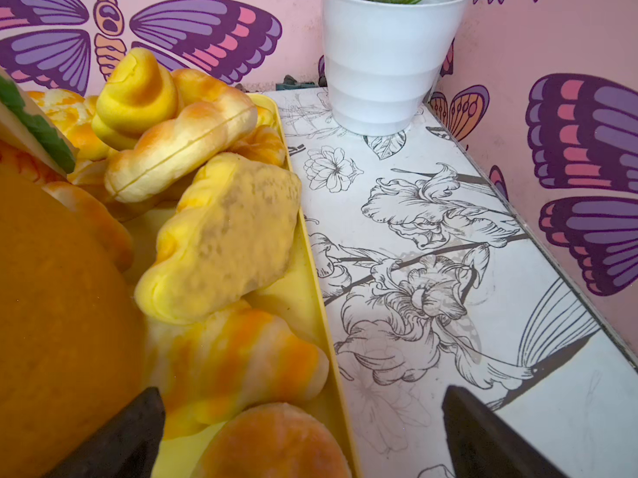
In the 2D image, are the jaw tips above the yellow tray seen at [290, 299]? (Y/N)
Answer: N
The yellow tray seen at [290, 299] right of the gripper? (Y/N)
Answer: N
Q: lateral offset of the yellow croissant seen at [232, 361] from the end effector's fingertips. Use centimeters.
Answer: left: 3.4cm
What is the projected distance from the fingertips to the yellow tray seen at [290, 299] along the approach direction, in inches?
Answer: roughly 3.7in
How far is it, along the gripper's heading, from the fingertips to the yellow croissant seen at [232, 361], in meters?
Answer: roughly 0.034m
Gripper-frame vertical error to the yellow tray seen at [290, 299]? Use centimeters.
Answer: down: 3.2cm
